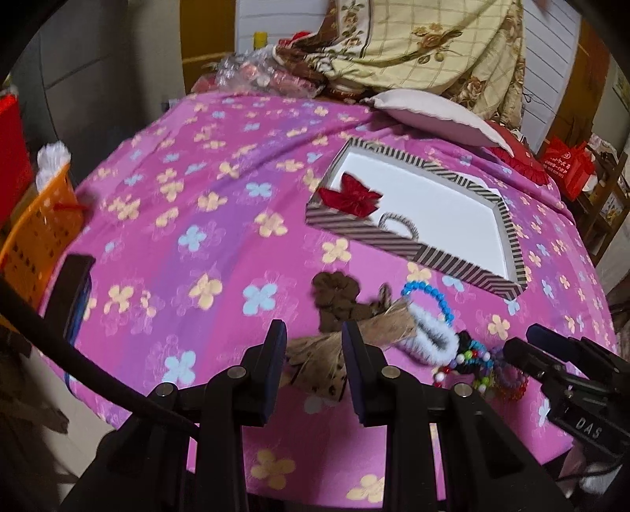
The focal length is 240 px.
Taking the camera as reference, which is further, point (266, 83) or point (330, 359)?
point (266, 83)

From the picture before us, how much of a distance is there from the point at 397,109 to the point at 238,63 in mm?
641

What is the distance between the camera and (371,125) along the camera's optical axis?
0.544 meters

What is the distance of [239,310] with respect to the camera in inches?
9.31

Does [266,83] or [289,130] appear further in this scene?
[266,83]

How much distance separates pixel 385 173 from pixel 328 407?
380 millimetres

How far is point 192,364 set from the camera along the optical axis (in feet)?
0.647

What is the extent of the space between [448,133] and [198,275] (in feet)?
2.154

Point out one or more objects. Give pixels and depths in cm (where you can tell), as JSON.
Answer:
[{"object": "pillow", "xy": [433, 114], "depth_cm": 45.0}, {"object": "red bow", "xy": [351, 197], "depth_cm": 31.5}, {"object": "brown scrunchie", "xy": [335, 292], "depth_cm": 22.1}, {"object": "dark phone-like slab", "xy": [75, 292]}, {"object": "blue bead bracelet", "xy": [429, 295]}, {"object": "orange basket", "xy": [36, 232]}]

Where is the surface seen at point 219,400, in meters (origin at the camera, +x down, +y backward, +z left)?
(0.041, -0.061, 0.029)

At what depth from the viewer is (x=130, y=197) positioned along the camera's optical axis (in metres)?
0.326

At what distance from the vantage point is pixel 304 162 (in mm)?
403

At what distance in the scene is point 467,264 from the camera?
25.6 centimetres

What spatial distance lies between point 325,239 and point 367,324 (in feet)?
0.461

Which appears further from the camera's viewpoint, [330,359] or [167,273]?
[167,273]

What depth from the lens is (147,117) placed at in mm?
1107

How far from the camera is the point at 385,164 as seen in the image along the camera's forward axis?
1.389ft

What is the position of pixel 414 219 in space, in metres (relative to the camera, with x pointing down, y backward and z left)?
(-0.068, -0.341, -0.149)
